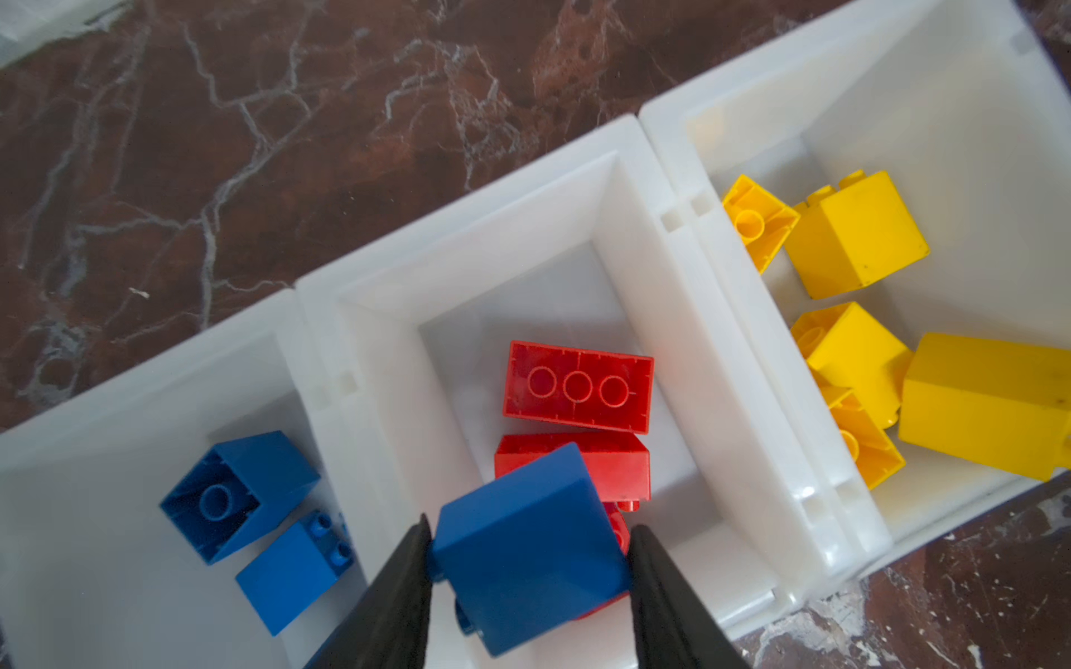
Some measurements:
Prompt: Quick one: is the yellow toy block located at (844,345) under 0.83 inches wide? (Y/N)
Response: N

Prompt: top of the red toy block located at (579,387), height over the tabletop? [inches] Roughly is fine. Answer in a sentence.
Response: Its top is 1 inch up.

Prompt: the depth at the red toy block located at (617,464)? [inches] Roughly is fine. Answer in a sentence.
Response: That's 6 inches.

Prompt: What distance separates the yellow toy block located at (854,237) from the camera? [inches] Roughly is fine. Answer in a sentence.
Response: I'd say 6 inches.

